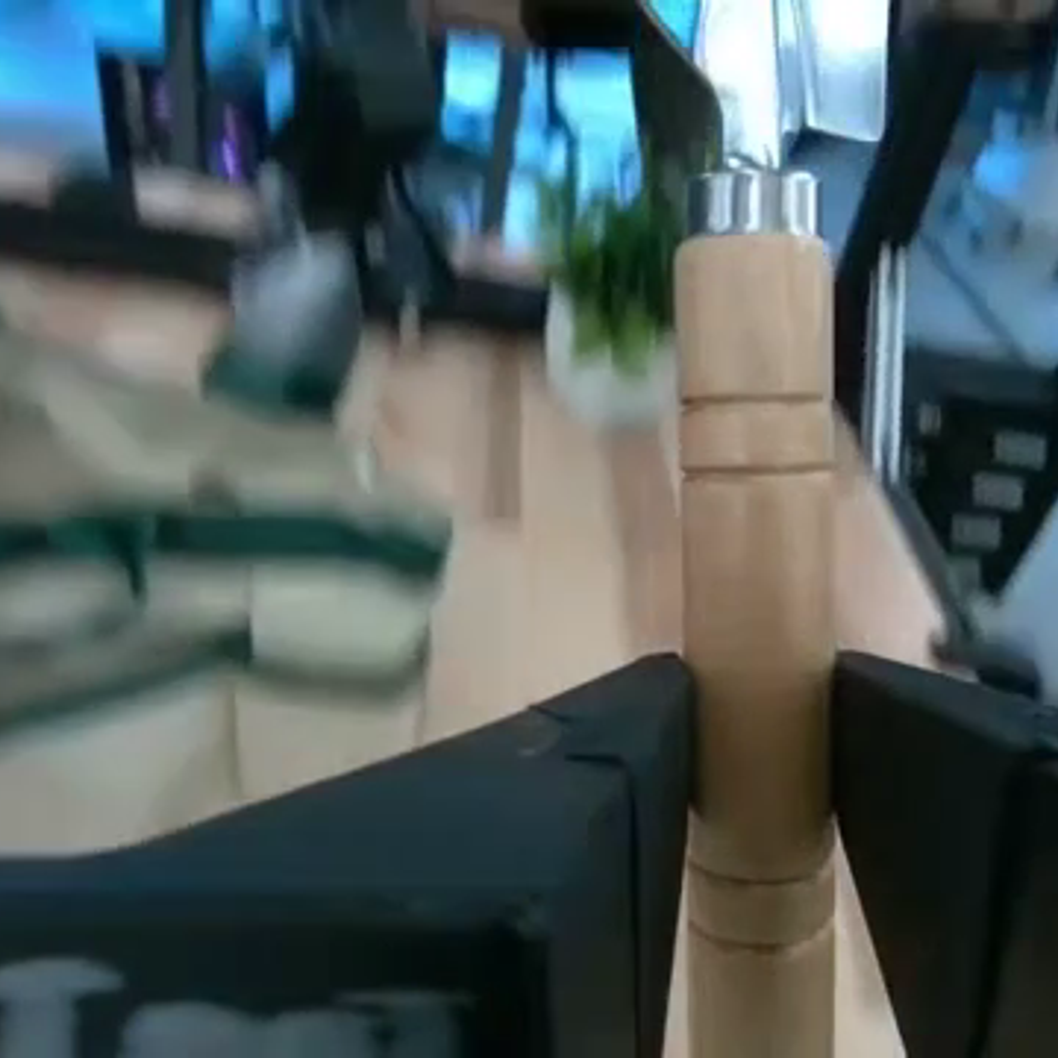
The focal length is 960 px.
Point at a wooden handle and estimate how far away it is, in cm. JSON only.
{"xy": [753, 277], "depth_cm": 9.8}
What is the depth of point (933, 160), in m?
0.637
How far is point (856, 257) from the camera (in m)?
0.682
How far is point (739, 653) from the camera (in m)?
0.099
